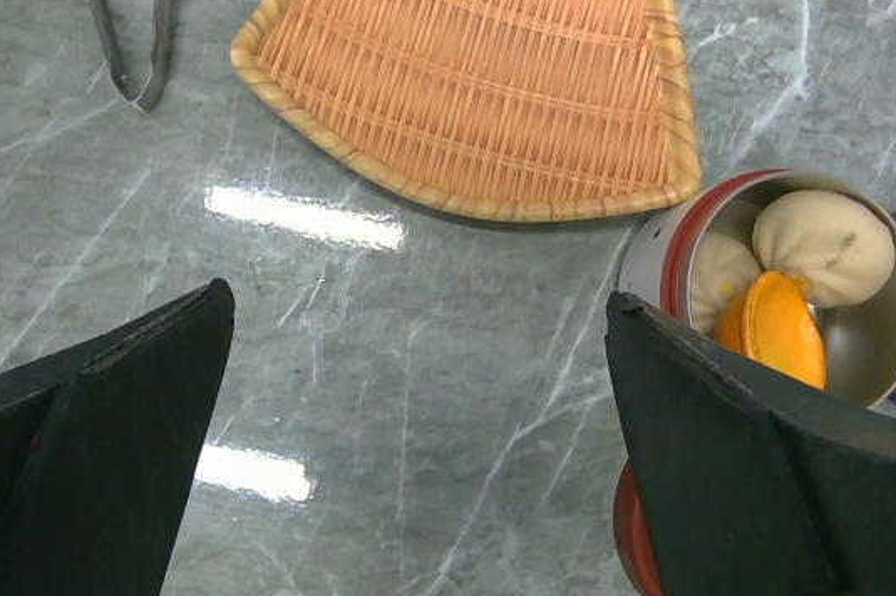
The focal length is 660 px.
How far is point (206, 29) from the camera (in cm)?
34.1
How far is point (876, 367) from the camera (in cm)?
28.6
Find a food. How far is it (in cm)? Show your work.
Pixel: (816, 236)
Edges: (772, 204), (880, 287)
Apparent size = sqrt((880 - 772)**2 + (287 - 204)**2) = 136 px
Actual size ~ 5.7 cm
Depth = focal length * actual size / apparent size = 660 * 5.7 / 136 = 27.7 cm
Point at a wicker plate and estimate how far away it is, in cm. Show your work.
Pixel: (469, 37)
Edges: (231, 53), (670, 0)
Apparent size = sqrt((670 - 231)**2 + (53 - 0)**2) = 442 px
Actual size ~ 21.7 cm
Depth = focal length * actual size / apparent size = 660 * 21.7 / 442 = 32.4 cm
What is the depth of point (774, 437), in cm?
7.4
